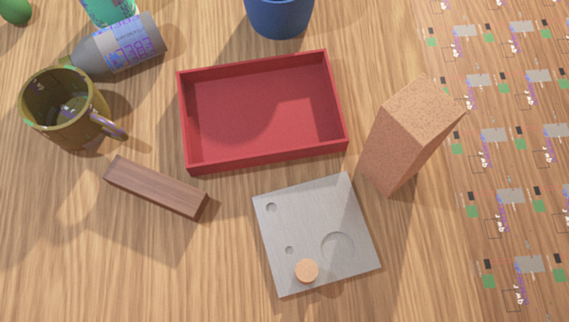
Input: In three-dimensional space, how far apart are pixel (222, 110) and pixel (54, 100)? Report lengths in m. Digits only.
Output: 0.208
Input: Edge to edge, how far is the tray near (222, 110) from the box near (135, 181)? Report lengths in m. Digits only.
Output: 0.015
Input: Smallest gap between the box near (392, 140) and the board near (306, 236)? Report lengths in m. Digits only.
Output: 0.014
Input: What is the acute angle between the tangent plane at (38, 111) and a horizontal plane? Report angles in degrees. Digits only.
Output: 88
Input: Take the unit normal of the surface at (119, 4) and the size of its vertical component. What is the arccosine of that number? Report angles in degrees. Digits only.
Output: 90
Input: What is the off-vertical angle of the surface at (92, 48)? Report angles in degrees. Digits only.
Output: 71
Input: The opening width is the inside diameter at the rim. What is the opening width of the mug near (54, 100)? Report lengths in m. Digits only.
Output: 0.075
